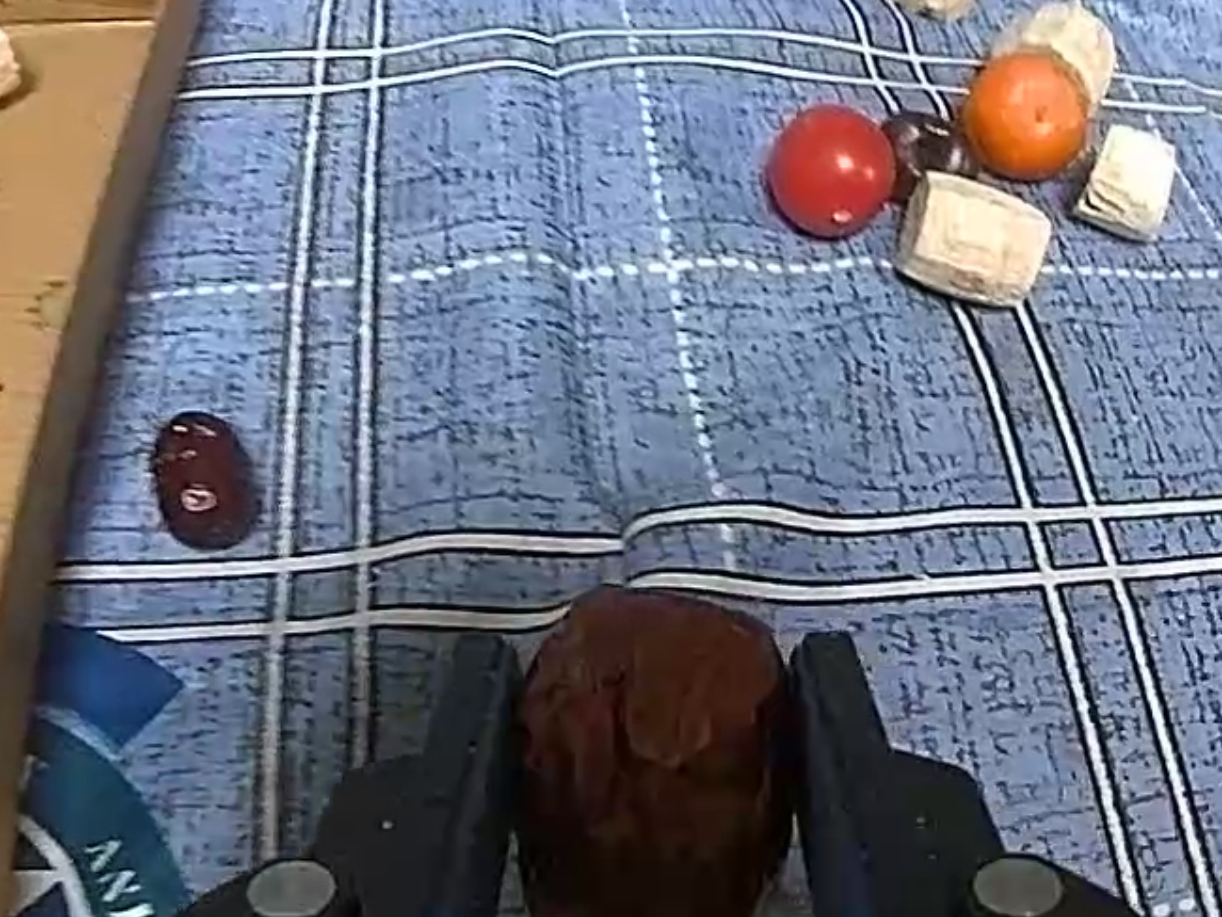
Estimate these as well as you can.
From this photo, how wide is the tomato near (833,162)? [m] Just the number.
0.031
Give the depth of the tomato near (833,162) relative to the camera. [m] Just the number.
0.258
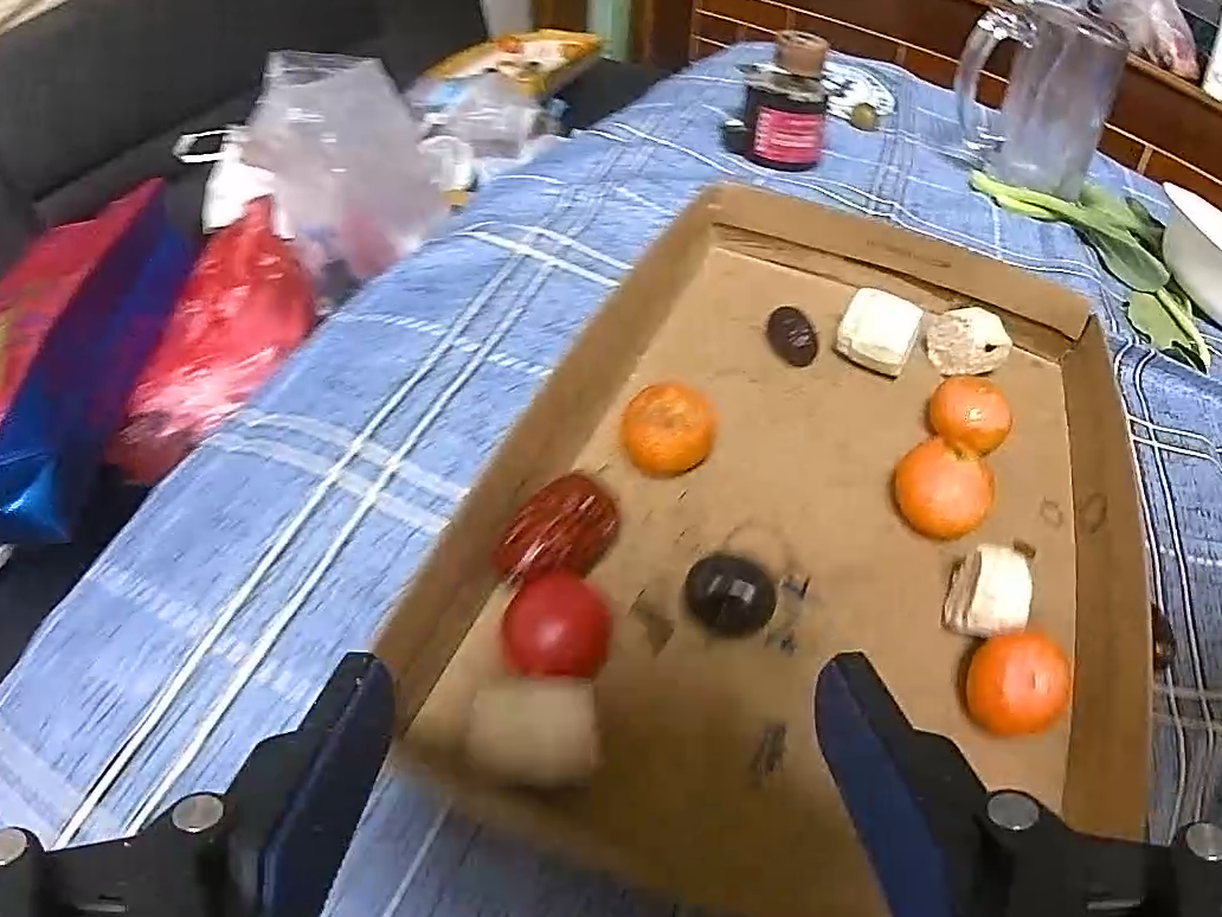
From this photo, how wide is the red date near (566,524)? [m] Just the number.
0.038
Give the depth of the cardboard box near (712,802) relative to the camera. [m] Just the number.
0.178
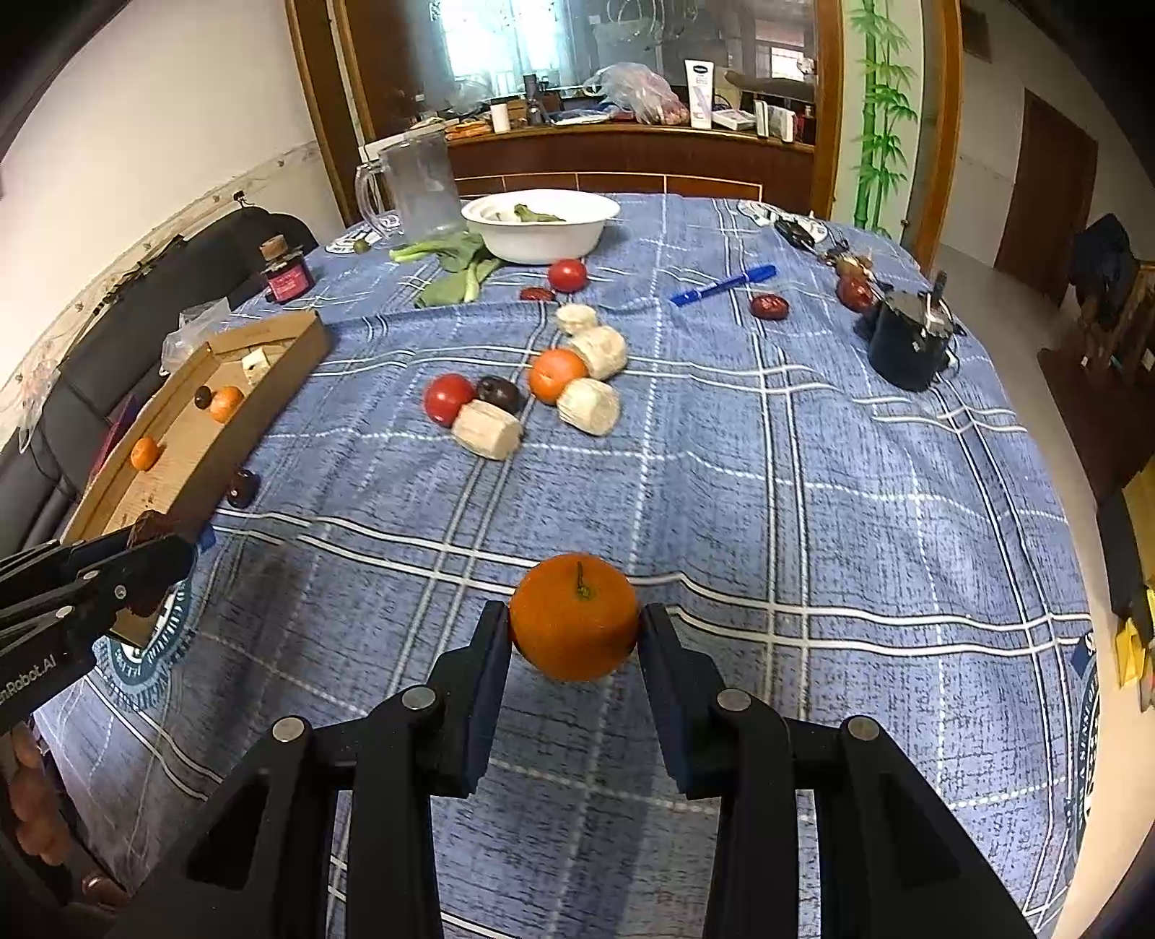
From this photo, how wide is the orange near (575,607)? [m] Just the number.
0.032
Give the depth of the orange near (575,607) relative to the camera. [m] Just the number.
0.105
